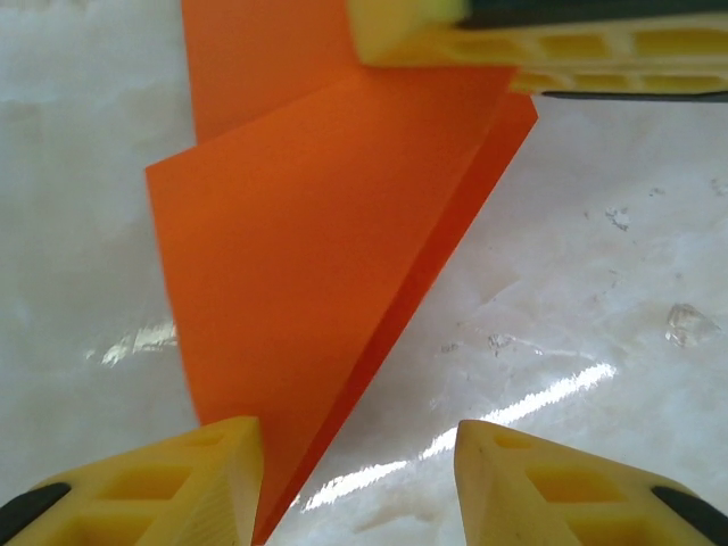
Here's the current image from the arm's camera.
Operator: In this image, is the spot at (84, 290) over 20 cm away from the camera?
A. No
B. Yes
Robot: A.
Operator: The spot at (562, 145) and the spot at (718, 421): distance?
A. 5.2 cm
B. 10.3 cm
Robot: B.
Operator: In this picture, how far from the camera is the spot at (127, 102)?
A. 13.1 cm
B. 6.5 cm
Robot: A.
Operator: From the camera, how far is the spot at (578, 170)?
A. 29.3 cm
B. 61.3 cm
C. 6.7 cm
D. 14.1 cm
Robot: D.
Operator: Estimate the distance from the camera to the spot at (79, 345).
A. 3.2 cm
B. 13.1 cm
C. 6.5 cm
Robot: B.
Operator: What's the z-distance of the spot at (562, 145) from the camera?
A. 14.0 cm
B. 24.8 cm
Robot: A.
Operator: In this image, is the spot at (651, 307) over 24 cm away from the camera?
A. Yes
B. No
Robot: B.
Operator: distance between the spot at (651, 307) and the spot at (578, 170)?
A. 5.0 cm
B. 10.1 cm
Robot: A.
